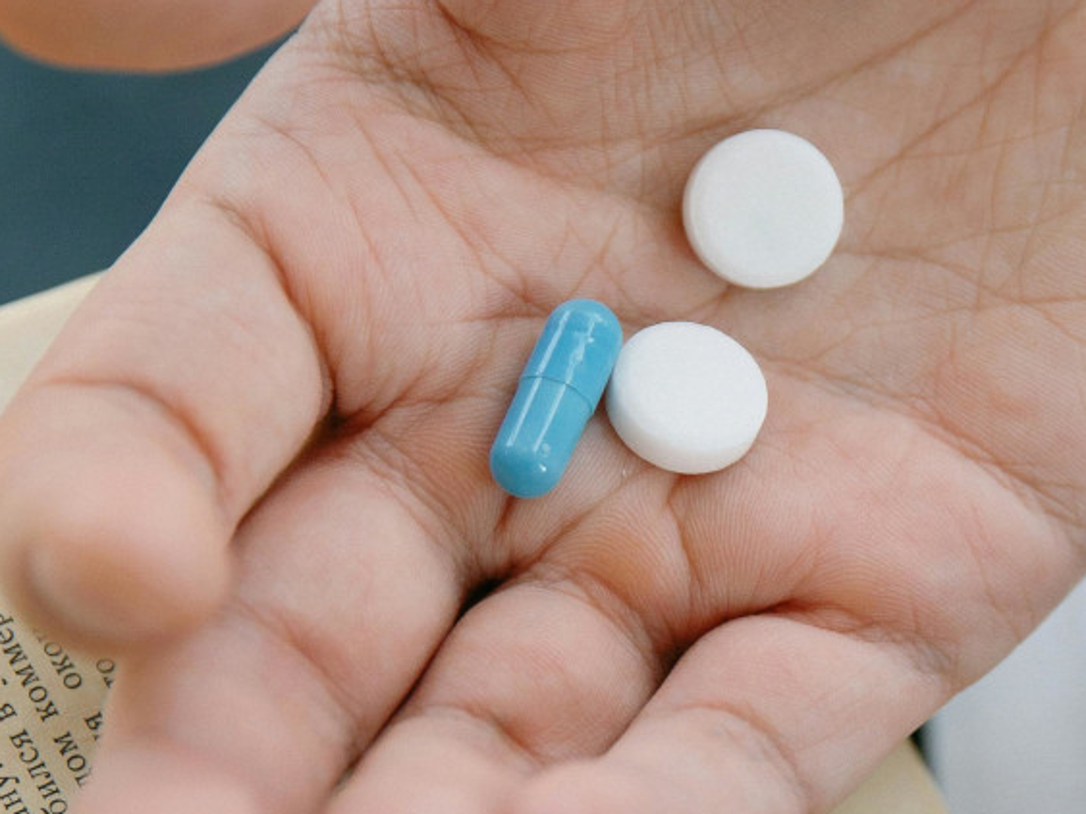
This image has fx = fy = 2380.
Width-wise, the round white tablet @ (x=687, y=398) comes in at 13mm.
